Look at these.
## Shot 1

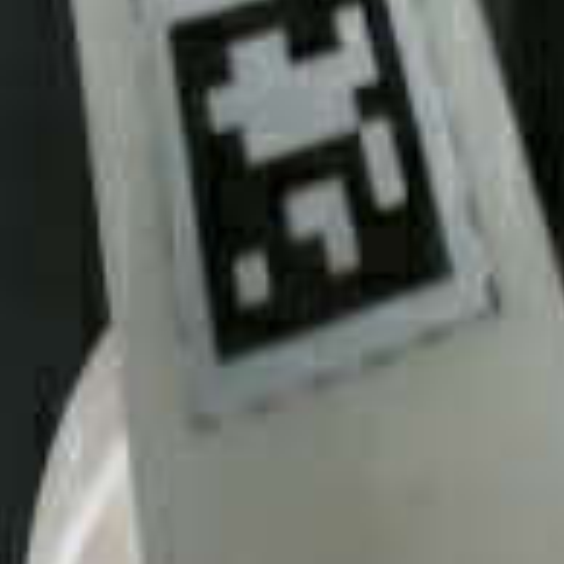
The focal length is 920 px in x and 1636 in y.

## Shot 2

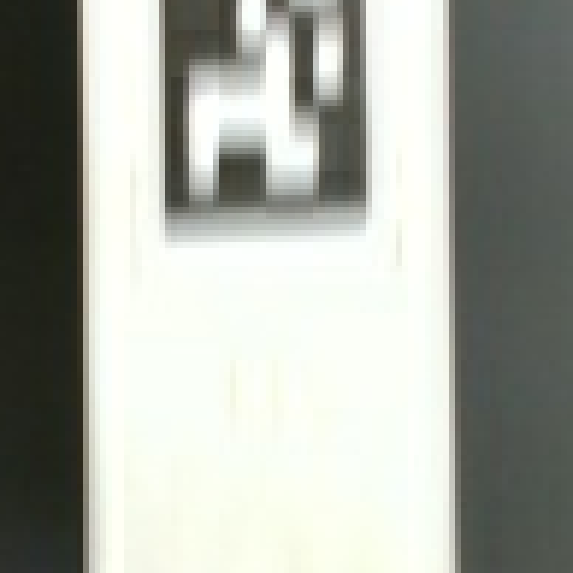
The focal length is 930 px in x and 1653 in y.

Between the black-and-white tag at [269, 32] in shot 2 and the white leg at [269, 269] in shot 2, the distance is 1.3 cm.
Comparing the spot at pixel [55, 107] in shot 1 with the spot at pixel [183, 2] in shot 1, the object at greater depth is the spot at pixel [55, 107] in shot 1.
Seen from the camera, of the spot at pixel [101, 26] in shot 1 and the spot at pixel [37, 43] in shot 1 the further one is the spot at pixel [37, 43] in shot 1.
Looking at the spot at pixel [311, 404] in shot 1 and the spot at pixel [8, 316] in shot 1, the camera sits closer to the spot at pixel [311, 404] in shot 1.
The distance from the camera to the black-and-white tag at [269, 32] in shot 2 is 9.0 cm.
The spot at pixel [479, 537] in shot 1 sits 7.4 cm from the camera.
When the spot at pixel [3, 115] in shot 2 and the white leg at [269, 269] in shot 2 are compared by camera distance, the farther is the spot at pixel [3, 115] in shot 2.
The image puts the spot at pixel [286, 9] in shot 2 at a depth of 9.0 cm.
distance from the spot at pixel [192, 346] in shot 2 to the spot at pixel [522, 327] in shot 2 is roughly 5.8 cm
